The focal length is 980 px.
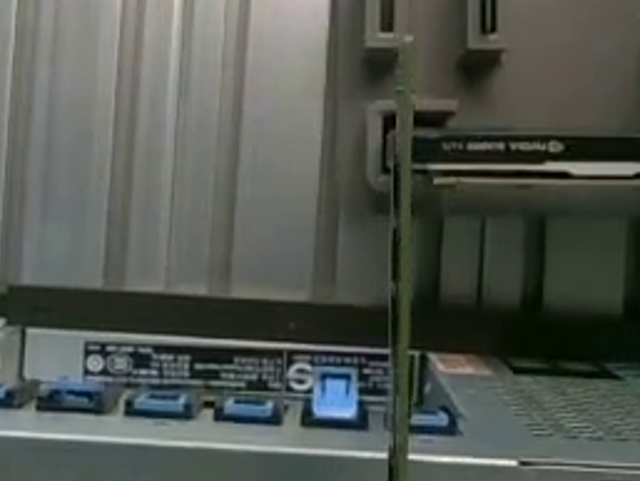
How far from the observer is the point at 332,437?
21.7cm

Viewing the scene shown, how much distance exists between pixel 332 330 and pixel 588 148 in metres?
0.12

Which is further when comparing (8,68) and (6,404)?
(8,68)

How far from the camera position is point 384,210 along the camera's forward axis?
0.37 m

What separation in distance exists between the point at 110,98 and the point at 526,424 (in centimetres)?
20.7

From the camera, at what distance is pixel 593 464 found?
0.21 m

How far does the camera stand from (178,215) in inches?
14.55

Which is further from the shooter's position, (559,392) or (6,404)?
(559,392)

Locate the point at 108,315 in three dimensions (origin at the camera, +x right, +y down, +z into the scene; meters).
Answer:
(-0.076, 0.027, 0.357)

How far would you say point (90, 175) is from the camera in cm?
37.0

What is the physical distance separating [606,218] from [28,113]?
0.22 meters

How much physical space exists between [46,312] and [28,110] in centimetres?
7.7

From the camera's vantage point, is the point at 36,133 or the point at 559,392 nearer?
the point at 559,392

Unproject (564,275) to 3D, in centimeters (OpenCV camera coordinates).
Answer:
(9.3, 1.3, 37.3)

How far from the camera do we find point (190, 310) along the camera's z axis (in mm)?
358

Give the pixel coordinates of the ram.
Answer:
[399,302]

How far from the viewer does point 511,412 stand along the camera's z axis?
260 millimetres

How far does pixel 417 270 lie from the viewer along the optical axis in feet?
1.22
